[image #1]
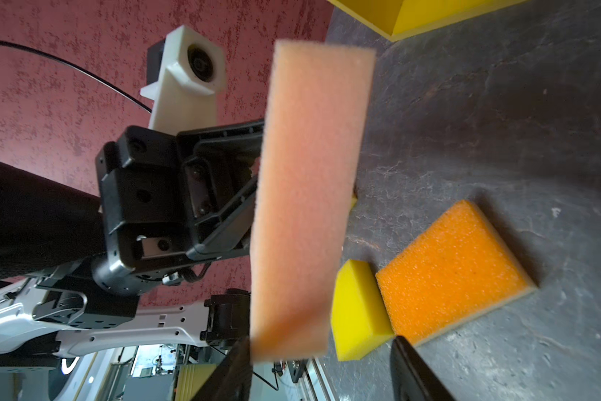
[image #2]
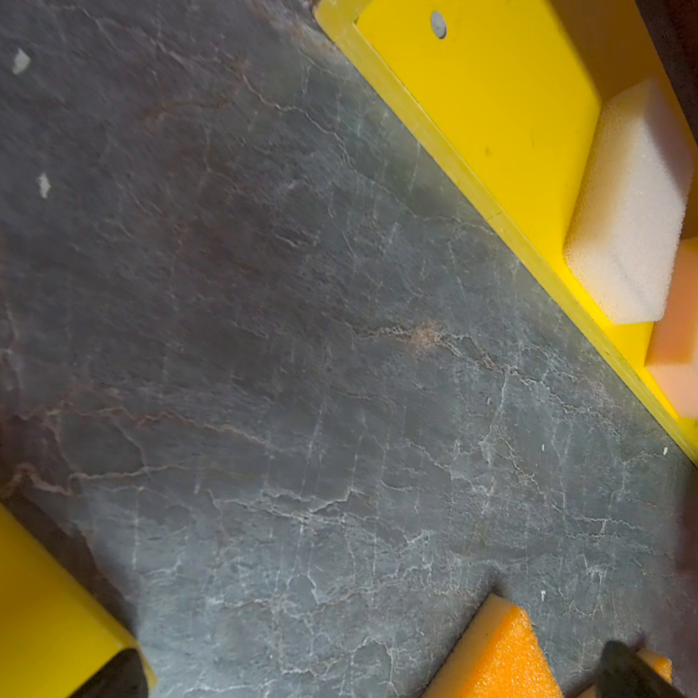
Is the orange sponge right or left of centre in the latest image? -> right
